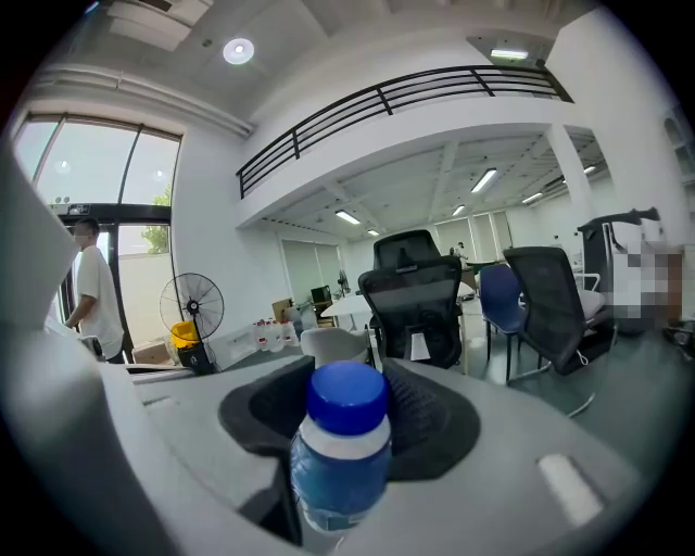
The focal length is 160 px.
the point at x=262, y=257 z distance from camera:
329 cm.
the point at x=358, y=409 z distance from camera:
7 cm.
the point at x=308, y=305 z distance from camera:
371 cm.
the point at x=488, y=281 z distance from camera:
118 cm.
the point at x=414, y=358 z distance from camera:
81 cm.
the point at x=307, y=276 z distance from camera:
471 cm.
